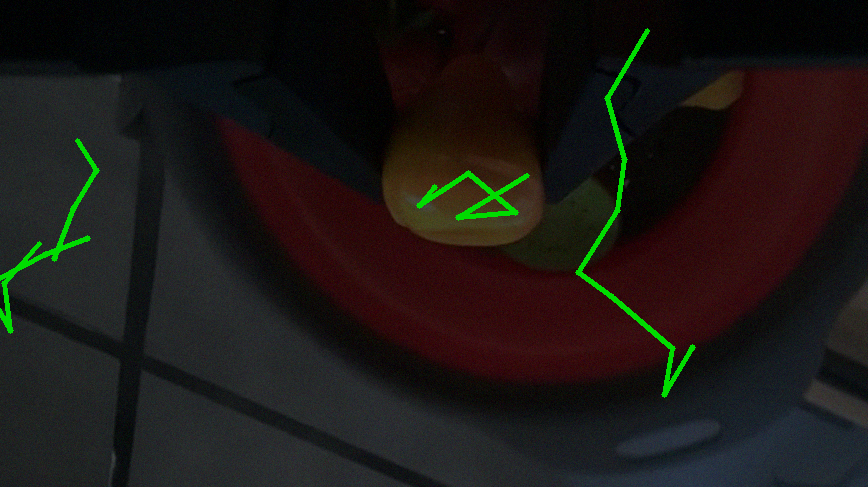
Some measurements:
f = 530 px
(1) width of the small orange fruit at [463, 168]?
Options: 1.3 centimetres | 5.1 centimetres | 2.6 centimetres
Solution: 2.6 centimetres
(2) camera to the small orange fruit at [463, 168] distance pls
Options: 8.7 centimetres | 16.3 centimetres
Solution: 8.7 centimetres
